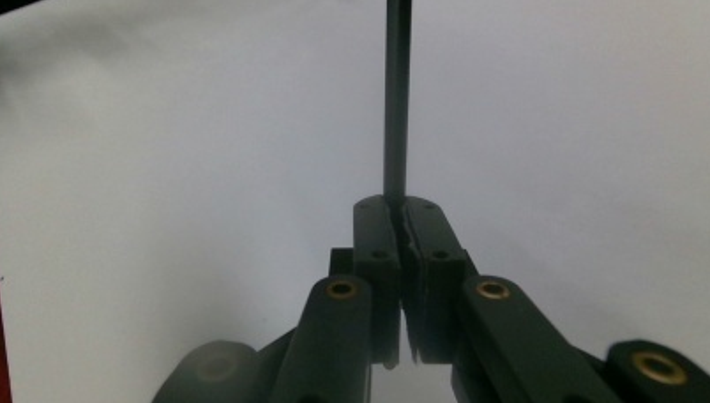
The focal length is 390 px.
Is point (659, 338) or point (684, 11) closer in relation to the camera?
point (659, 338)

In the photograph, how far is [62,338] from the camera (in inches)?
7.15

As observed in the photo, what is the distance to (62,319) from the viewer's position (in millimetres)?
188

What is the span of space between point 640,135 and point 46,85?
438mm

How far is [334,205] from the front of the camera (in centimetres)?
20.4

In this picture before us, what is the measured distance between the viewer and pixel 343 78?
270mm

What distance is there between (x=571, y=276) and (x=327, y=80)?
0.643 feet

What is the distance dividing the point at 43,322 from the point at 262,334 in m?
0.115

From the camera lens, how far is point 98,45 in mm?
359

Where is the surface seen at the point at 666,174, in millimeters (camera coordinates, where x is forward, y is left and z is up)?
(184, -152, 13)

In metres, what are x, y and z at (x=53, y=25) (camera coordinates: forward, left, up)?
(0.403, 0.314, 0.184)

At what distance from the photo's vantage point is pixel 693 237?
0.162m

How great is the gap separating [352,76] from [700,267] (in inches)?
8.52

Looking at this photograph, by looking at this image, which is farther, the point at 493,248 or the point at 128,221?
the point at 128,221

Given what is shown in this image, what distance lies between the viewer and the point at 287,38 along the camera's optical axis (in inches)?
12.40

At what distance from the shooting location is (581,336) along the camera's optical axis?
14.6 cm

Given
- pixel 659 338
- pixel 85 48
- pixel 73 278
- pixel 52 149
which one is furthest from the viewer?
pixel 85 48
